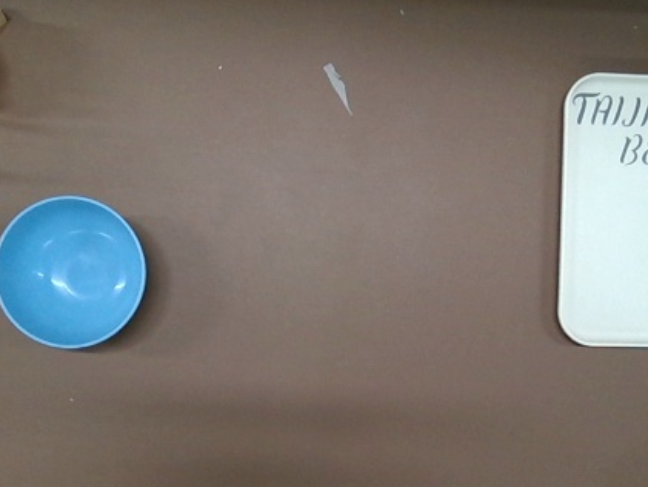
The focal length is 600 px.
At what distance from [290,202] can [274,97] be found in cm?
10.2

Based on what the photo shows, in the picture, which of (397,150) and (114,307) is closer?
(114,307)

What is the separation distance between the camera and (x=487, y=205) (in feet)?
1.932

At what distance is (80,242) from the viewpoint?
551 mm

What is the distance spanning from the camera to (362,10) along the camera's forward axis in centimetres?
59.9

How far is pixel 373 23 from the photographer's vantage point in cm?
59.9

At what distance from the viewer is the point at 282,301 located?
22.55 inches

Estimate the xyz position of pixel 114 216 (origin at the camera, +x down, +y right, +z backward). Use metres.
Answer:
(-0.023, -0.184, -0.523)

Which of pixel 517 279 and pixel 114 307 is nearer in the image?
pixel 114 307

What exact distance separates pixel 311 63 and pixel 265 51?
46 millimetres

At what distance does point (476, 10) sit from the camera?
0.604 meters

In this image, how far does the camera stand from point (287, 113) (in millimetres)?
588

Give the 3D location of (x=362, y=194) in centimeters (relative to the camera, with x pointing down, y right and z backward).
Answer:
(-4.6, 3.7, -58.5)

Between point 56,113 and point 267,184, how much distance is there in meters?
0.214

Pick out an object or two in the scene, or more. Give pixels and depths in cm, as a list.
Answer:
- blue bowl (70, 270): 55.2 cm

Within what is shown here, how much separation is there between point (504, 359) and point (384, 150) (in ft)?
0.770

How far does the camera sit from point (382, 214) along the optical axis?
584mm
